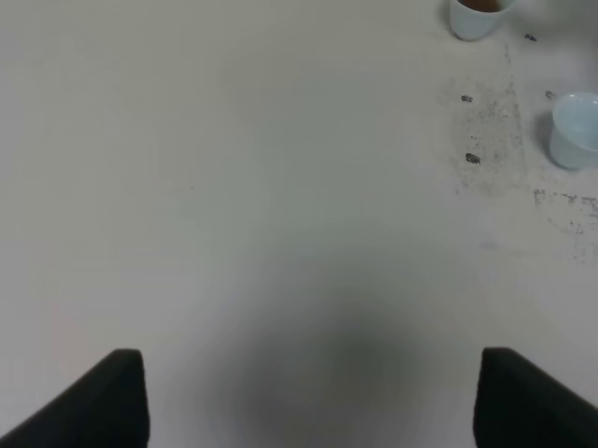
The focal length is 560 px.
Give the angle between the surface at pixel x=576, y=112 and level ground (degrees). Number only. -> 50
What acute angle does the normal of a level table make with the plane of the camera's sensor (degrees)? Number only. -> 57
